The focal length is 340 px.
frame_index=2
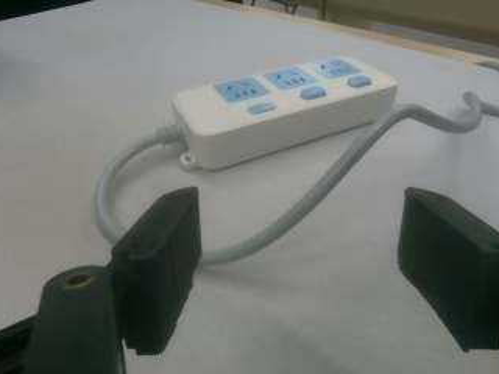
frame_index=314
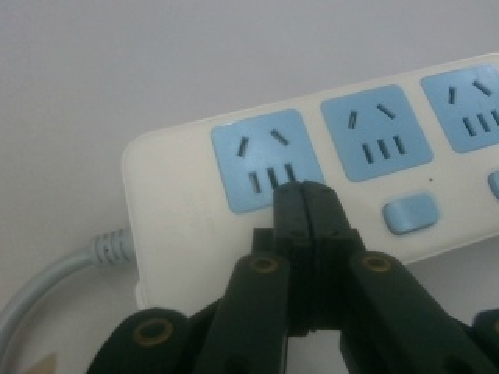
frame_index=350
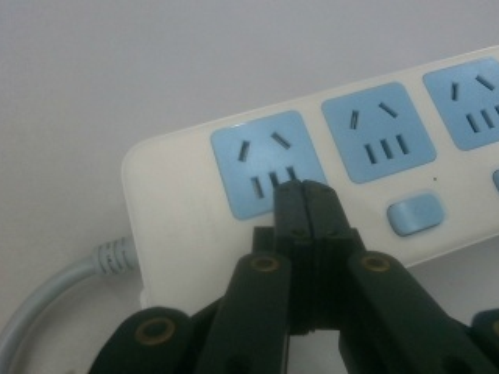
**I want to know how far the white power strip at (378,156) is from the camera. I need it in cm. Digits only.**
11.8

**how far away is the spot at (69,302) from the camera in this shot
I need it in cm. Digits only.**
13.6

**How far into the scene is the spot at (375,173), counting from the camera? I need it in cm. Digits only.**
11.6

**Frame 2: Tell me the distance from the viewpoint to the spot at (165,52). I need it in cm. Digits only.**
39.7

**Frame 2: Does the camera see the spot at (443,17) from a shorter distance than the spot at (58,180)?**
No

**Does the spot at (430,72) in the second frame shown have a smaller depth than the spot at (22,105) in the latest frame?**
Yes

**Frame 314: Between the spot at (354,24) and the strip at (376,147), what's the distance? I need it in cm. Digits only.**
9.1

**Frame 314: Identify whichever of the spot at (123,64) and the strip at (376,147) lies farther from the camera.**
spot at (123,64)

